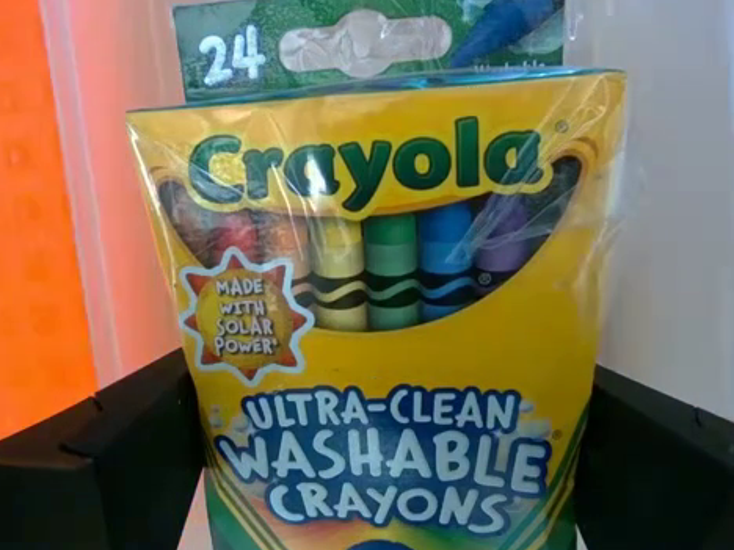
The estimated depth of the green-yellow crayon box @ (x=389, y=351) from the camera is 3.0 inches.
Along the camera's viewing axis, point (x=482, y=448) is 3.2 inches out.
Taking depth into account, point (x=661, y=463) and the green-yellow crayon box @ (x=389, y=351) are 1.5 inches apart.
